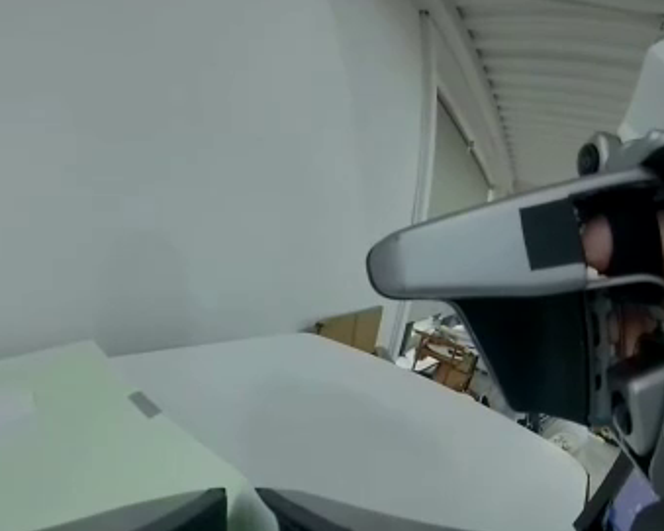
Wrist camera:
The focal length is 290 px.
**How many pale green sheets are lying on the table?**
There is one pale green sheet on the table.

**Quick one: the white wall @ (114, 106) nearer the lens than pixel (461, 481)? Write 1 for yes and 0 for no.**
0

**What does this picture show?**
It shows a white table against a plain wall with something pale green on its left side, while a grey and black device held by a hand reaches in from the right.

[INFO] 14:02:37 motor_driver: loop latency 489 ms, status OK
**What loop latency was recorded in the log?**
The recorded loop latency was 489 ms.

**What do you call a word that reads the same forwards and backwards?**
A palindrome

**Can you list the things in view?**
There is a white table, a pale green sheet, a plain wall, a grey and black gripper device, and some clutter in the background.

